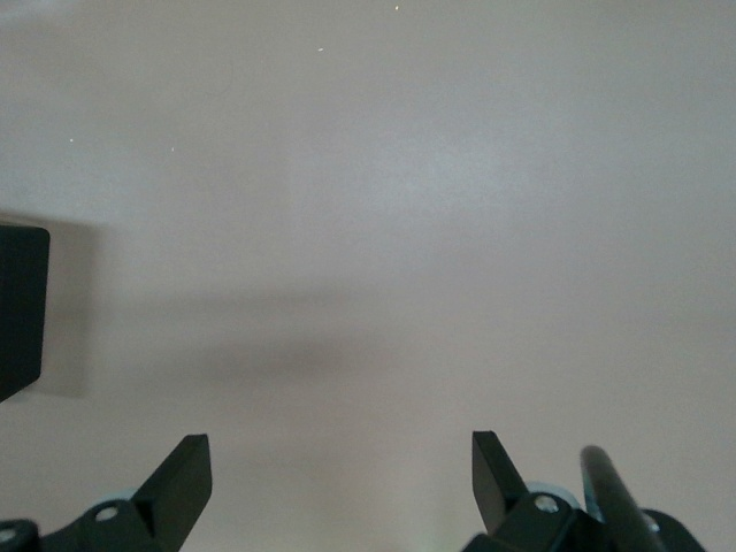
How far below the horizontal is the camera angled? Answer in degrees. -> about 83°
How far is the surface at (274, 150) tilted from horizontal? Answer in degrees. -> about 0°
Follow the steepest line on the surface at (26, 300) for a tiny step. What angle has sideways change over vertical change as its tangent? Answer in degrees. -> about 6°
